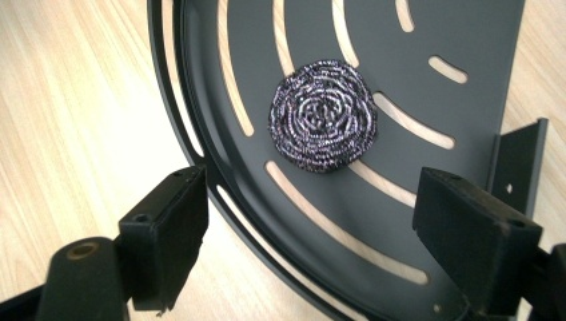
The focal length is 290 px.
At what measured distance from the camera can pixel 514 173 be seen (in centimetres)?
14.8

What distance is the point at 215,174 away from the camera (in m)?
0.189

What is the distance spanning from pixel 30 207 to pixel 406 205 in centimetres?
26.5

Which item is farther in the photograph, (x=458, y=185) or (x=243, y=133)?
(x=243, y=133)

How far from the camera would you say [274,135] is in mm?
159

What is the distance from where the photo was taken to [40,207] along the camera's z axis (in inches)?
8.37

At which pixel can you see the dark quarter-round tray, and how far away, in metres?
(467, 40), 0.177 metres

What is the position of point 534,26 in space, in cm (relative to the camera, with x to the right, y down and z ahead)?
(15.1, -8.0, 17.3)

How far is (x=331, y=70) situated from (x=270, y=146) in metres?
0.063

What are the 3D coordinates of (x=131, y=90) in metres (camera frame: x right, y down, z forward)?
(-0.110, -0.051, 0.211)

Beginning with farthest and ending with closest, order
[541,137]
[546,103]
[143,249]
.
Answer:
[546,103] → [541,137] → [143,249]

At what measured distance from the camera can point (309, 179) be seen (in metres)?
0.184

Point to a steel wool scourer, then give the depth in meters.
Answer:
(323,115), 0.147 meters

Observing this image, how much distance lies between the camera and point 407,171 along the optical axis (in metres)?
0.176

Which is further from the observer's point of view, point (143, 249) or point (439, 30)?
point (439, 30)

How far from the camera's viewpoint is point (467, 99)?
0.572 feet

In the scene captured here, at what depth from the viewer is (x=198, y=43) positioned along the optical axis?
20.4 cm

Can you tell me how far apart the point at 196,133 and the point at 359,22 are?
129 mm

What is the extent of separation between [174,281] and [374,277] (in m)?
0.135
